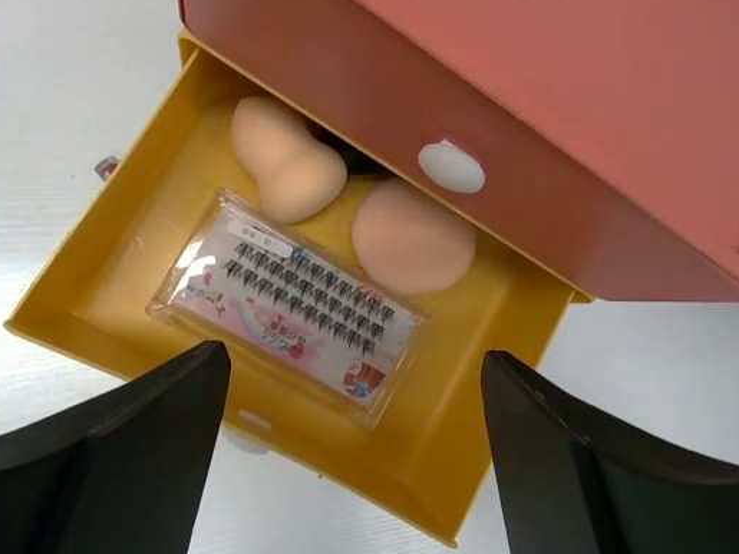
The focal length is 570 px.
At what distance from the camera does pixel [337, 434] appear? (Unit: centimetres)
26.5 cm
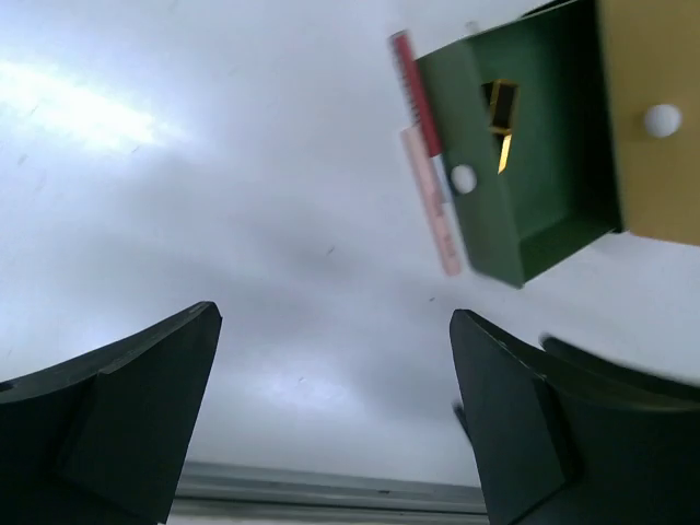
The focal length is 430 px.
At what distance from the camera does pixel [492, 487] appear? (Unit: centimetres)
10.7 cm
